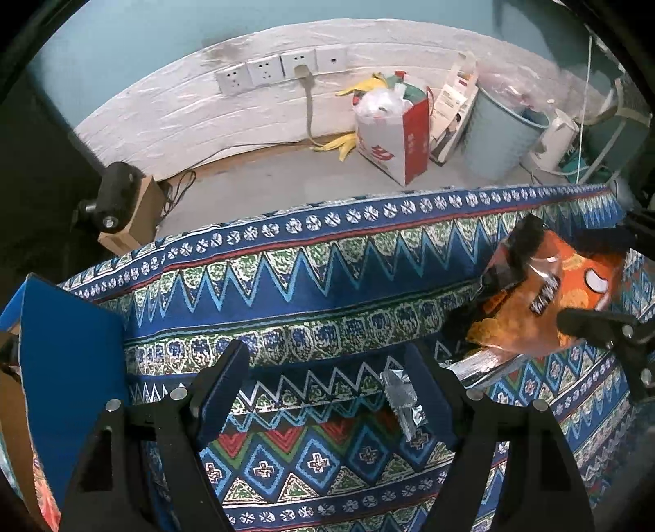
The pale blue bin near <499, 139> has a depth from the camera of 490 millimeters.
The photo places the silver packet near <403, 395> at a depth of 134 millimeters.
The nearer to the camera, of the red-and-white bag near <393, 135> and the surface at <375, 280>, is the surface at <375, 280>.
